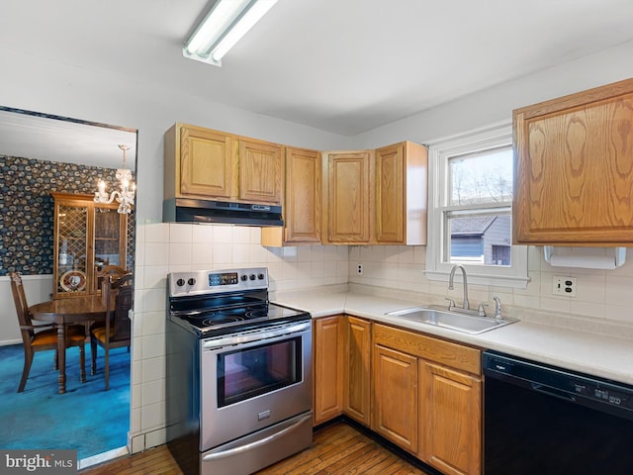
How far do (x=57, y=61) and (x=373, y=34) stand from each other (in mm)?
1874

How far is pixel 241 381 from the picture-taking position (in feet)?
6.85

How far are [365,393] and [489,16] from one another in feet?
7.79

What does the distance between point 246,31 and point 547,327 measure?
2315 mm

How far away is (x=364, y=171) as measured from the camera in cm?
292

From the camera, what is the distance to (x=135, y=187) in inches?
92.1

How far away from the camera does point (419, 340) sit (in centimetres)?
210

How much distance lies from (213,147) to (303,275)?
4.65 feet

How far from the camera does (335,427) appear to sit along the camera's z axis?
263cm

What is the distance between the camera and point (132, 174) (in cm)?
432

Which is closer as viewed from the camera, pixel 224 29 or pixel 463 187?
pixel 224 29

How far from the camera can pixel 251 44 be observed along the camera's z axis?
1.87m

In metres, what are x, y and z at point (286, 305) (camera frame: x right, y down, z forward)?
(-0.24, 0.54, 2.72)

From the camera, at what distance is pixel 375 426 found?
94.4 inches

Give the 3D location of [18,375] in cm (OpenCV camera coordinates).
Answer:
(-308, 143, 356)

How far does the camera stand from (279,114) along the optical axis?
116 inches

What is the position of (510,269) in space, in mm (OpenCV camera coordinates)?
(1294, 214, 2291)

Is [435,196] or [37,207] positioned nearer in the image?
[435,196]

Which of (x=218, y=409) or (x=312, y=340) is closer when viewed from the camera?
(x=218, y=409)

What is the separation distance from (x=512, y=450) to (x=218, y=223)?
2.04 metres

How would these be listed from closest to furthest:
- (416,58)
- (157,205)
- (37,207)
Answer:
1. (416,58)
2. (157,205)
3. (37,207)

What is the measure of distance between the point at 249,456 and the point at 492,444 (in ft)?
4.45

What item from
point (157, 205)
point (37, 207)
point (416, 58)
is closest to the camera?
point (416, 58)
